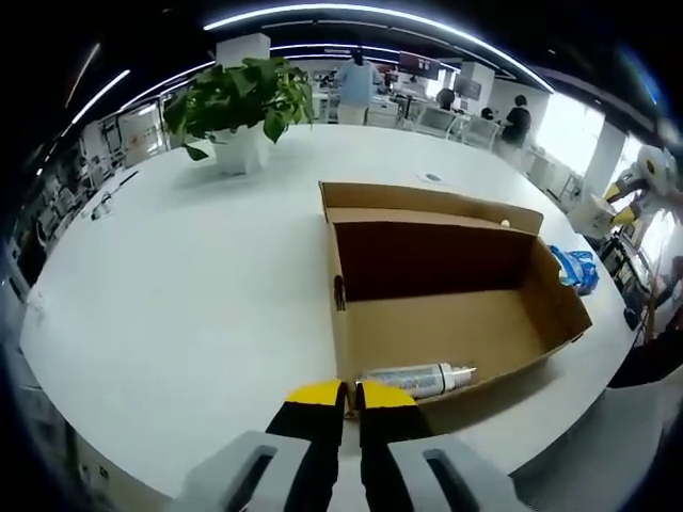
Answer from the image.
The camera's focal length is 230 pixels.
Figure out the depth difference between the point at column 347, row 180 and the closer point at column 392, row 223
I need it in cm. 24.4
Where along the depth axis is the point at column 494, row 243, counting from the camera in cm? 24.0
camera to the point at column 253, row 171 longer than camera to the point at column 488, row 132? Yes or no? no
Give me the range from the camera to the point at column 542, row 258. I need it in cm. 22.8
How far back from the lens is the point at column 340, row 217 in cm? 29.4
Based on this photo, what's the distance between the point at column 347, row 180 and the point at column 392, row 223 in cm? 29.4
